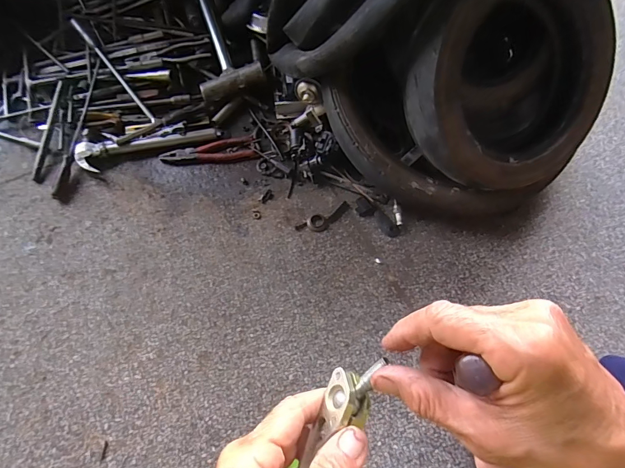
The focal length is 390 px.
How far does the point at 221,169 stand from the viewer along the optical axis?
32.96 inches

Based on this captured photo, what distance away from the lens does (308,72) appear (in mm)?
722

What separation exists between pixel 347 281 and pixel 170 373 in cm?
34.6

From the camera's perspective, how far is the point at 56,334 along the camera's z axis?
670mm

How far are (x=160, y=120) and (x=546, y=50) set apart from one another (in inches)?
31.06

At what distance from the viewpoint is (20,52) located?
0.931 metres

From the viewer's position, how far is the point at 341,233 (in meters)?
0.777

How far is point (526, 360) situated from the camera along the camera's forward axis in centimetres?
15.6

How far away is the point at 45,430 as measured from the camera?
601 millimetres

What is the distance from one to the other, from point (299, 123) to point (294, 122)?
1.1 centimetres

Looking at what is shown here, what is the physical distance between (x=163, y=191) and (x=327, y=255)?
1.193 ft

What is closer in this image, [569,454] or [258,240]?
[569,454]

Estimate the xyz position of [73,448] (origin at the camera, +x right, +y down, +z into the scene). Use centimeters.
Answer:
(-36.8, 33.1, 59.1)

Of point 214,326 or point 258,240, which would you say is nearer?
point 214,326

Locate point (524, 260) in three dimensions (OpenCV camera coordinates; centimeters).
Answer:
(41.9, 5.2, 76.8)

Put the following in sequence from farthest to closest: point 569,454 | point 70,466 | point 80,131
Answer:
point 80,131, point 70,466, point 569,454

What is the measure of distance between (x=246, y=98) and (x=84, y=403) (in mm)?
680

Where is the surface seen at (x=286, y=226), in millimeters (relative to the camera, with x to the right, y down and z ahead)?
(-51, -15, 779)

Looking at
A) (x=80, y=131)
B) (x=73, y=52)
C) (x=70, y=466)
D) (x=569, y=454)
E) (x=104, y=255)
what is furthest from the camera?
(x=73, y=52)

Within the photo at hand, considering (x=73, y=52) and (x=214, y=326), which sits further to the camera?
(x=73, y=52)

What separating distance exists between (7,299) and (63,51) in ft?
1.997

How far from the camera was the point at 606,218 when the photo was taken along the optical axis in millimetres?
826

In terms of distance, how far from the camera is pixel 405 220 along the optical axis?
0.798 meters
